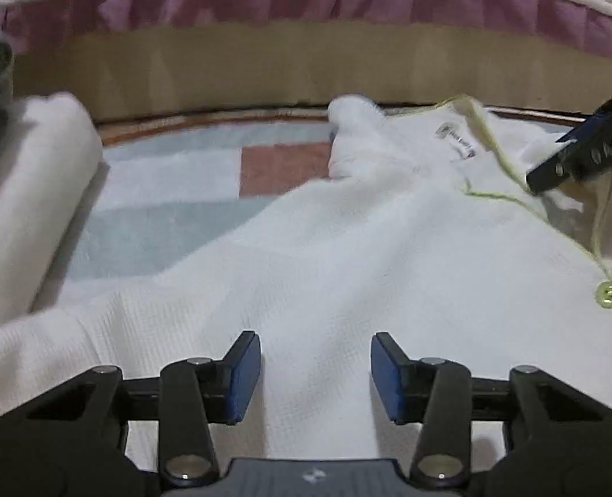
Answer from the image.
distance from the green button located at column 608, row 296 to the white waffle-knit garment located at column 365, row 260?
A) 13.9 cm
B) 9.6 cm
A

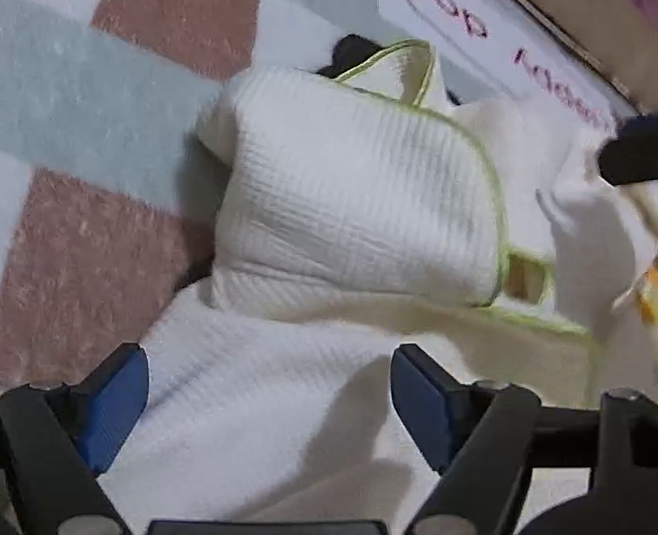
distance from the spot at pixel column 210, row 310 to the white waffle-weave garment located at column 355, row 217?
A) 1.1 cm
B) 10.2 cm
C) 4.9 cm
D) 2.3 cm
C

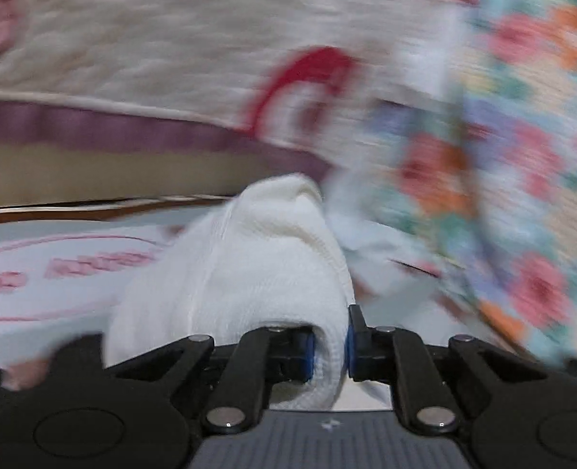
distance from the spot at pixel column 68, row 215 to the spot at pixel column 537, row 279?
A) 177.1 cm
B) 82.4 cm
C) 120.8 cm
B

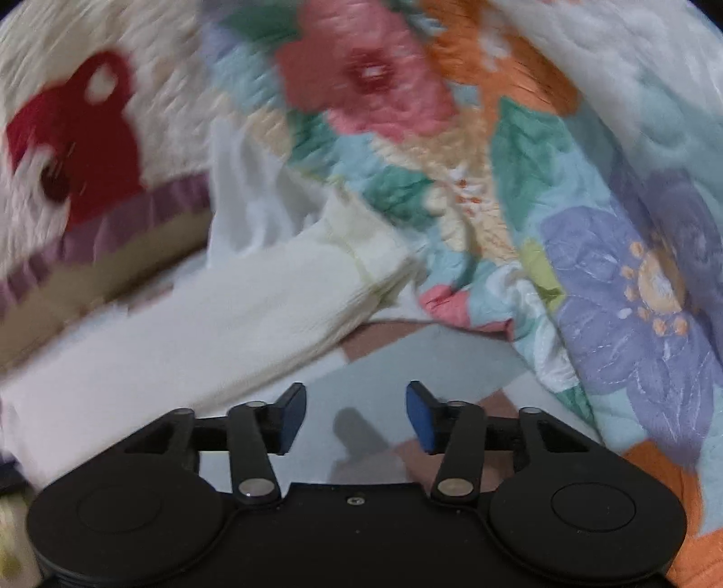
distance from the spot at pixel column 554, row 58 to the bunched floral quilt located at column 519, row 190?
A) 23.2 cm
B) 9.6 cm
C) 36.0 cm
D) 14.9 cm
B

